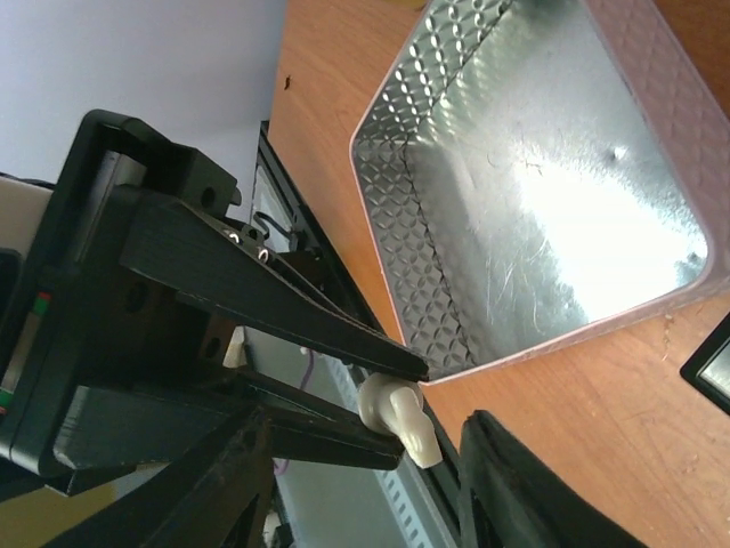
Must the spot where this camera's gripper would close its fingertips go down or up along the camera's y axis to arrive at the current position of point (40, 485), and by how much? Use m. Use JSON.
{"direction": "down", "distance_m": 0.024}

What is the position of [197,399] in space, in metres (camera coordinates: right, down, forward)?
(-0.040, 0.030, 0.107)

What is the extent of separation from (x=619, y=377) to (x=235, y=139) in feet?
2.031

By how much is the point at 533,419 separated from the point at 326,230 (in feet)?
0.965

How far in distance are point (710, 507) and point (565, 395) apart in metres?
0.069

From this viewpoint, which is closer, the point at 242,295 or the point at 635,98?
the point at 242,295

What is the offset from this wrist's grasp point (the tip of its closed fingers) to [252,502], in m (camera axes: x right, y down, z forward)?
(-0.022, 0.010, -0.014)

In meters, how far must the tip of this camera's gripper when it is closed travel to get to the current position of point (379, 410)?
0.016

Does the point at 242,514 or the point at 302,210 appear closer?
the point at 242,514

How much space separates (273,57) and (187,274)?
59.8 centimetres

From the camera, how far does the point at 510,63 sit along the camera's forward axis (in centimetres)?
23.6

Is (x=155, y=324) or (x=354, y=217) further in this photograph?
(x=354, y=217)

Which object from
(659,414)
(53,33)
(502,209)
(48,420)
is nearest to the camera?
(48,420)

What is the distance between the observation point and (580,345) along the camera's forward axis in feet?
0.713

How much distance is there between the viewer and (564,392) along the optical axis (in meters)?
0.228

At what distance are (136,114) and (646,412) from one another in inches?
25.60

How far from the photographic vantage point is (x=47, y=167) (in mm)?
593

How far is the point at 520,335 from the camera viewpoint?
0.246m

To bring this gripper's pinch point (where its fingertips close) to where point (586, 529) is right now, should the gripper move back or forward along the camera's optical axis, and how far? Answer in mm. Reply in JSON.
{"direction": "back", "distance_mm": 44}

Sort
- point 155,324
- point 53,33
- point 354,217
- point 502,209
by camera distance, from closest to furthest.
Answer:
point 155,324
point 502,209
point 354,217
point 53,33

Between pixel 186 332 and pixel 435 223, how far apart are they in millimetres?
201

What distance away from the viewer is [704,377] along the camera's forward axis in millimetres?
155

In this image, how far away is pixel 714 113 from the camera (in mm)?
155

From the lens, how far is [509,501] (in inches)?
2.46

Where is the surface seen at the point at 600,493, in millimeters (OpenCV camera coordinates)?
(114, 107, 213)

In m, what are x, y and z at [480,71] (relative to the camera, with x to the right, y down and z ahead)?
(0.067, -0.115, 0.255)

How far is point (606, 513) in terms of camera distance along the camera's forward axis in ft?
0.694
